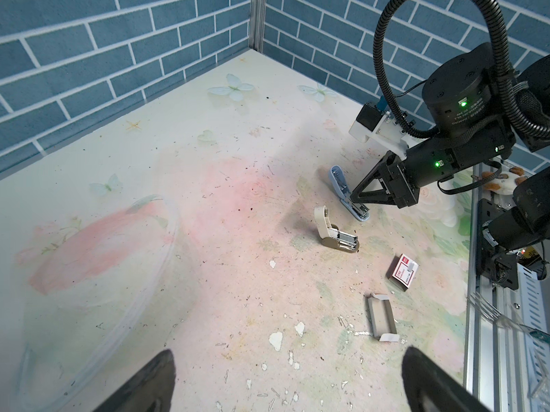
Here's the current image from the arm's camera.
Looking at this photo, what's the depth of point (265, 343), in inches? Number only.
11.2

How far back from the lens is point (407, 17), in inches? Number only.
22.1

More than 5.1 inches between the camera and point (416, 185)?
yes

